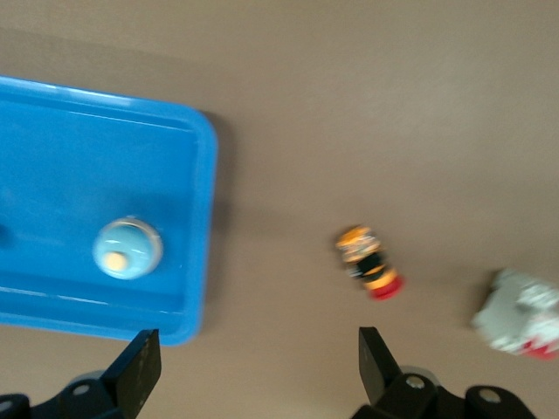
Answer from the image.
the tray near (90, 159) lateral displacement from the gripper axis (centimeters) ... 18.5 to the left
remaining fingertip advance to the tray (centimeters) ... 19.7
the tray height off gripper centerline, wrist view (centimeters) ... 9.1 up
